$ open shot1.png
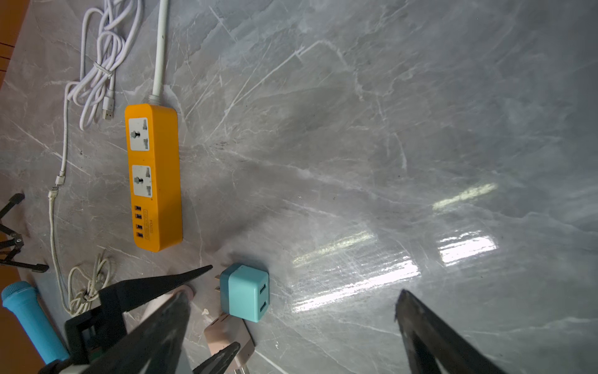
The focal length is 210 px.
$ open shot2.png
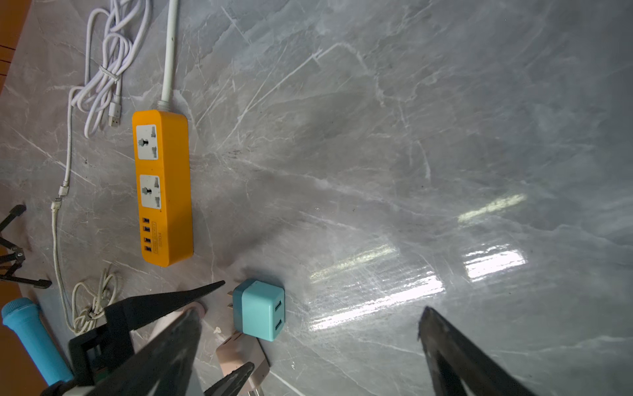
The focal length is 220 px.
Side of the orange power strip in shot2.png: left.
